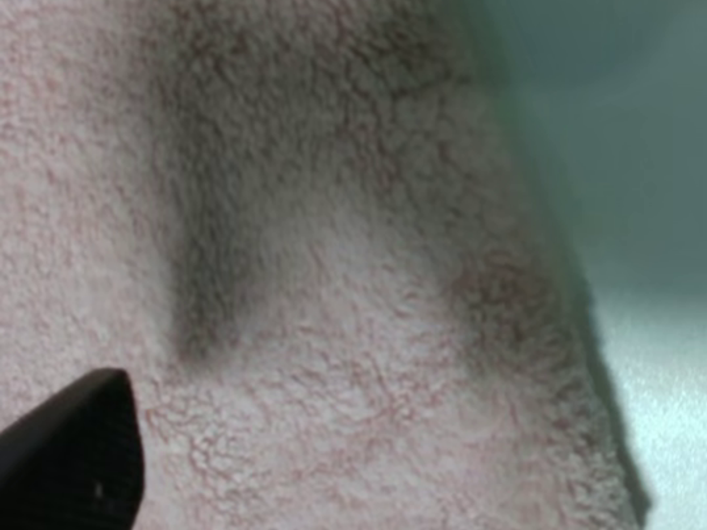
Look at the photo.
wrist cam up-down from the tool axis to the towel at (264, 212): Up by 3cm.
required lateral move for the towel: Left.
